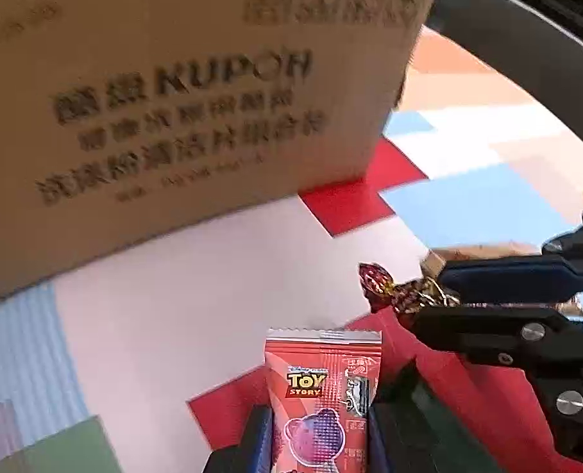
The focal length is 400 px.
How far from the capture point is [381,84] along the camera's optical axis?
186 mm

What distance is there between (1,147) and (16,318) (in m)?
0.090

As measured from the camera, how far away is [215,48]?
133 mm

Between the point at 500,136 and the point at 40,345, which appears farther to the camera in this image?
the point at 500,136

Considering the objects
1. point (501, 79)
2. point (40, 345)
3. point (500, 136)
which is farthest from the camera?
point (501, 79)

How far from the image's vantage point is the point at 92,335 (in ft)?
0.519

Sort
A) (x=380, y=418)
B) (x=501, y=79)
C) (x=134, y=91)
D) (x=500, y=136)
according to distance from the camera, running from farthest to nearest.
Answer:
(x=501, y=79) → (x=500, y=136) → (x=134, y=91) → (x=380, y=418)

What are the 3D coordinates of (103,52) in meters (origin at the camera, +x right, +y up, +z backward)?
(-0.062, 0.065, -0.112)

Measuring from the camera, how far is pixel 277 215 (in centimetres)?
21.7

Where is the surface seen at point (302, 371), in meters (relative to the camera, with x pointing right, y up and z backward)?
(0.003, -0.043, -0.122)

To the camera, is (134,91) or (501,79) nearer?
(134,91)

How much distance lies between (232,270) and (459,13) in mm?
672

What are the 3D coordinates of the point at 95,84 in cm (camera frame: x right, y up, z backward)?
(-6.8, 5.6, -11.9)

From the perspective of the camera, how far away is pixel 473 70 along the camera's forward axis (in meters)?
0.442

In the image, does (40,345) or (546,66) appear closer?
(40,345)

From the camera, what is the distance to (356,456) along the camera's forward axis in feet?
0.337

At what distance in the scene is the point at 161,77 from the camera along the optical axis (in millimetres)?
132

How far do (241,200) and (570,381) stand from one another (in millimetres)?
171

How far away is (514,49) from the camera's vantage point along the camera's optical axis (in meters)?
0.536

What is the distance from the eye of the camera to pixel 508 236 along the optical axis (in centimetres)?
23.7

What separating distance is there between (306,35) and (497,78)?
42.0 cm

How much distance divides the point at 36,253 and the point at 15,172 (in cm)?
4.8

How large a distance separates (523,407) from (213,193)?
0.614ft
